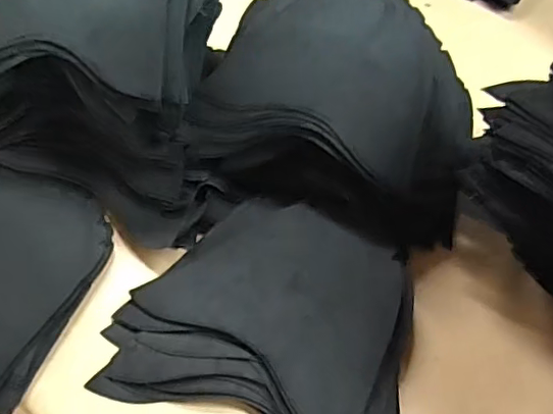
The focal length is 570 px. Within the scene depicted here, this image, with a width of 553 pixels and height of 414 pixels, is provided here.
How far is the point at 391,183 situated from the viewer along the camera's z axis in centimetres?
58.3

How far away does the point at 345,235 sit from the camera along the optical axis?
589 millimetres

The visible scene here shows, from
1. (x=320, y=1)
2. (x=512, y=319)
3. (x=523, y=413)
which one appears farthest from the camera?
(x=320, y=1)

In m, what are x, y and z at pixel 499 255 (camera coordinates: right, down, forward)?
(0.251, 0.055, 0.628)

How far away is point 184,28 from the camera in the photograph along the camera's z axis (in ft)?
2.005

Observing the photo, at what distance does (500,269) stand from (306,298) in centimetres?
23.1

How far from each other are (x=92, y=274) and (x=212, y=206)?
14.3 centimetres

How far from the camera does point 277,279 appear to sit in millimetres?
557

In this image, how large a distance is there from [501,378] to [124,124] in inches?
17.73

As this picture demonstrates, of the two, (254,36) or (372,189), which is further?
(254,36)

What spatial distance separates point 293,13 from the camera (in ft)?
2.124

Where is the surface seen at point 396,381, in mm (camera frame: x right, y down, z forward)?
(112, 164, 516)

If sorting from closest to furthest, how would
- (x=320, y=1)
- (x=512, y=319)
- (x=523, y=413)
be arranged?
(x=523, y=413)
(x=512, y=319)
(x=320, y=1)

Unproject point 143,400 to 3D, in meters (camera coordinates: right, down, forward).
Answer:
(-0.121, 0.177, 0.514)

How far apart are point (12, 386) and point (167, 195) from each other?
245mm

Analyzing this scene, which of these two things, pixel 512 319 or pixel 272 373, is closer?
pixel 272 373

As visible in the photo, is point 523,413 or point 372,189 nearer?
point 523,413

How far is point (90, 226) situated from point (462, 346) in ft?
1.349

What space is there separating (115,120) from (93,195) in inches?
4.13

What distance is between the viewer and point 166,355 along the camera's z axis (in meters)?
0.532

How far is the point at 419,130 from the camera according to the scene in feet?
1.926

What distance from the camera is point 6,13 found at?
64.3cm

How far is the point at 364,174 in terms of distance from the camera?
58.6 cm
